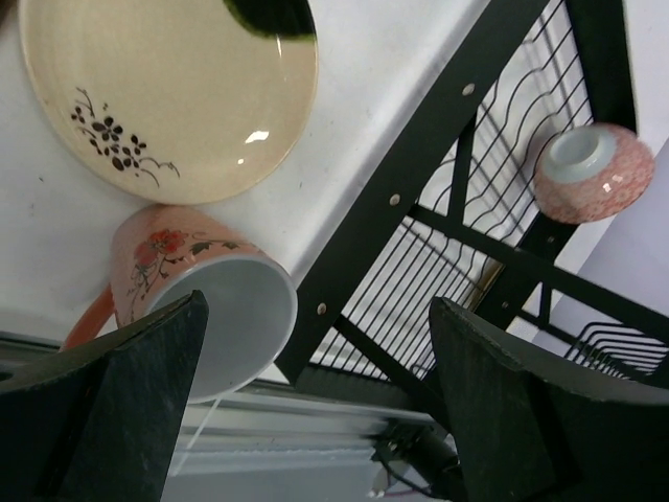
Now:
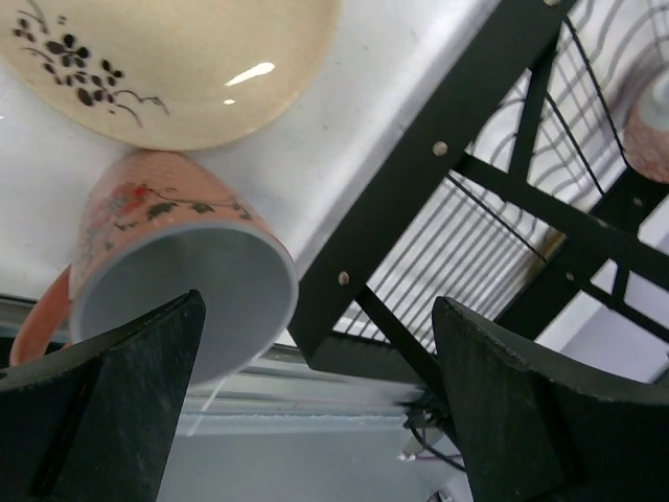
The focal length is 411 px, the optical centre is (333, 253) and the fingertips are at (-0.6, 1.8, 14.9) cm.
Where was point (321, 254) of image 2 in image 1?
[299, 291]
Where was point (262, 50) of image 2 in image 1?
[255, 126]
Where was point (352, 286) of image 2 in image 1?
[328, 315]
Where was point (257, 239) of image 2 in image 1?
[269, 268]
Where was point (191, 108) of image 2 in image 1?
[198, 170]
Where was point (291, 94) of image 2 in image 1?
[276, 159]
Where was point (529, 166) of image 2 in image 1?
[464, 212]
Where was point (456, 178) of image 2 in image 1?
[407, 224]
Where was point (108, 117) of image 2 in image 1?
[134, 179]
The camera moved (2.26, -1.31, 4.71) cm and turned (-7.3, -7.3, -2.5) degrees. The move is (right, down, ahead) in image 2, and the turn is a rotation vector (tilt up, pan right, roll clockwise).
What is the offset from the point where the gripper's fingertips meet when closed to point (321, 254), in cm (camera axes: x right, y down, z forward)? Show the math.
Same point in image 1: (299, 291)
Lens distortion: small
Corrected for the turn = (299, 291) rotated by (7.3, 7.3, 2.5) degrees = (351, 238)
Disparity in x = 351 − 321 = 30 px
Pixels from centre = 351 − 333 = 18 px
Depth = (focal length × move right − pixels from centre × move ahead) ÷ disparity = (411 × 2.26 − 18 × 4.71) ÷ 30 = (928.86 − 84.78) ÷ 30 = 844.08 ÷ 30 = 28.1 cm
Right of the camera = (x − centre x) × depth ÷ focal length = (321 − 333) × 28.1 ÷ 411 = -0.8 cm
Down from the camera = (y − centre y) × depth ÷ focal length = (254 − 253) × 28.1 ÷ 411 = 0.1 cm
Offset = (right, down, depth) − fingertips = (-0.8, 0.1, 28.1) − (-0.6, 1.8, 14.9) = (-0.2, -1.7, 13.2) cm
Between the fingers? no
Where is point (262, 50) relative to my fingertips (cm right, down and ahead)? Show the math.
Same point in image 1: (255, 126)
Lens distortion: small
Corrected for the turn = (255, 126) rotated by (7.3, 7.3, 2.5) degrees = (313, 66)
Disparity in x = 313 − 262 = 51 px
Pixels from centre = 313 − 333 = -20 px
Depth = (focal length × move right − pixels from centre × move ahead) ÷ disparity = (411 × 2.26 − (-20) × 4.71) ÷ 51 = (928.86 − (-94.2)) ÷ 51 = 1023.06 ÷ 51 = 20.1 cm
Right of the camera = (x − centre x) × depth ÷ focal length = (262 − 333) × 20.1 ÷ 411 = -3.5 cm
Down from the camera = (y − centre y) × depth ÷ focal length = (50 − 253) × 20.1 ÷ 411 = -9.9 cm
Offset = (right, down, depth) − fingertips = (-3.5, -9.9, 20.1) − (-0.6, 1.8, 14.9) = (-2.9, -11.7, 5.2) cm
Between the fingers? no
